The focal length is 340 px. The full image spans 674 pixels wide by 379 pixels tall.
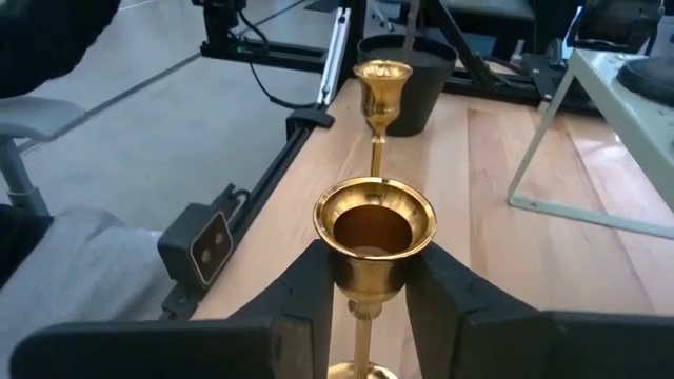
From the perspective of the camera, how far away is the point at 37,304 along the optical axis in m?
0.425

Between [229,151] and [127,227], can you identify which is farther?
[229,151]

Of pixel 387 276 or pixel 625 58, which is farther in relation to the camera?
pixel 625 58

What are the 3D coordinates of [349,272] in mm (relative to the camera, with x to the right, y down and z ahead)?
(4, 22, 93)

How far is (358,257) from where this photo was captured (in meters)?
0.088

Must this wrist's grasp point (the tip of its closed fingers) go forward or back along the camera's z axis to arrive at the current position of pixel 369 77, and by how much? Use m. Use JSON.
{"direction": "forward", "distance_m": 0.079}

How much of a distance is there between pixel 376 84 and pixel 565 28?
2.482ft

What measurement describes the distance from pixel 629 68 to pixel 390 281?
22.0 centimetres

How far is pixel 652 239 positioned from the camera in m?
0.317

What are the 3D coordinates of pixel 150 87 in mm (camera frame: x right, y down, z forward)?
(-1288, -726, 2370)

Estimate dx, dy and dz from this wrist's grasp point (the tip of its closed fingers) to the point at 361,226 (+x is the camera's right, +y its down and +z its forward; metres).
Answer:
(-0.001, -0.007, 0.003)

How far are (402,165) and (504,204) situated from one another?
0.115m

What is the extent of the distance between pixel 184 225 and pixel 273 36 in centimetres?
342.9

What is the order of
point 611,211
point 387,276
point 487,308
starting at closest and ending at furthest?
point 487,308, point 387,276, point 611,211

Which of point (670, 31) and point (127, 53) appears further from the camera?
point (127, 53)

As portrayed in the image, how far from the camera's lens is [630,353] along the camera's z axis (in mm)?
35

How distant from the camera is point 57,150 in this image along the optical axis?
1.772m

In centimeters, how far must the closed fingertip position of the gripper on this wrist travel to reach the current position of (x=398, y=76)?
11.9

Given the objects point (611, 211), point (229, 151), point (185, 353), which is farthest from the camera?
point (229, 151)

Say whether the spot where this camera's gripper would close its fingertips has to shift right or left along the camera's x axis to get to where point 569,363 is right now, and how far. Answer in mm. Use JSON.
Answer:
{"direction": "right", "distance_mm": 16}

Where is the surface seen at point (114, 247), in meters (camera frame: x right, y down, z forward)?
(-0.330, 0.085, 0.507)

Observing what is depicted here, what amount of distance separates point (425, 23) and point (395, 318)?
474mm

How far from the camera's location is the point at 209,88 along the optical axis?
238.2 centimetres

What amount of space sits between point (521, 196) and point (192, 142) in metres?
1.827

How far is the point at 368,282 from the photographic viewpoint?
0.094 metres

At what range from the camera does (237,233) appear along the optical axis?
29.9cm

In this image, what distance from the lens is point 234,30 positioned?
61.3 centimetres
